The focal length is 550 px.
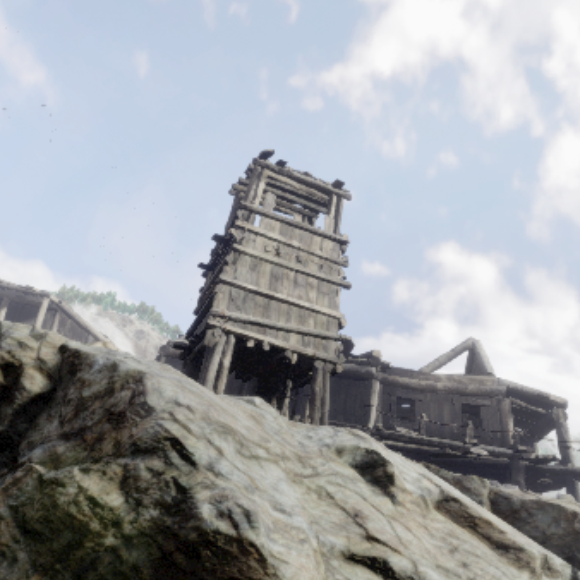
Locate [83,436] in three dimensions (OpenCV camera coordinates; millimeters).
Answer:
(-1787, 1279, 4482)

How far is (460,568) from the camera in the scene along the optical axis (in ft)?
18.3

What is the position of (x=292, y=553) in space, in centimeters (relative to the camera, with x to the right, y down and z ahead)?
(0, 178, 362)

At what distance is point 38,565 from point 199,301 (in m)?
14.1

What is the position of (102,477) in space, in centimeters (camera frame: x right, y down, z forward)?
(-136, 137, 376)

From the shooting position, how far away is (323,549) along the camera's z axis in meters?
4.62

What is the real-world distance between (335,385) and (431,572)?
18023 mm

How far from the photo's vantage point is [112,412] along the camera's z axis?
4.53 m

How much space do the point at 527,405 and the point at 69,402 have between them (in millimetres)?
22079

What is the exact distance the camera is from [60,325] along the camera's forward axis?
107ft

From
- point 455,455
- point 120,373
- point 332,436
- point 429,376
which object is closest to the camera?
point 120,373

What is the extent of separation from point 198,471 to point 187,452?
163 mm

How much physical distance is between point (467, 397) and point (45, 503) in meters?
20.8

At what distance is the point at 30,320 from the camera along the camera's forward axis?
32.3 meters

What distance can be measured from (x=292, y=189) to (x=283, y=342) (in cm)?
578

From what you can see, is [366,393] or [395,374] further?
[395,374]

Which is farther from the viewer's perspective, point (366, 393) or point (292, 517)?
point (366, 393)

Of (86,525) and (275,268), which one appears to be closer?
(86,525)

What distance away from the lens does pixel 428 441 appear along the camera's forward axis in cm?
1940

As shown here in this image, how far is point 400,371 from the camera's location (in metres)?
23.2

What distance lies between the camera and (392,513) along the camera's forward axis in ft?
19.3

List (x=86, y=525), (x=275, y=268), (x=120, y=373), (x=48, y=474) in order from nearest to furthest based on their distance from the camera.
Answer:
(x=86, y=525)
(x=48, y=474)
(x=120, y=373)
(x=275, y=268)

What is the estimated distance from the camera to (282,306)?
15054 millimetres
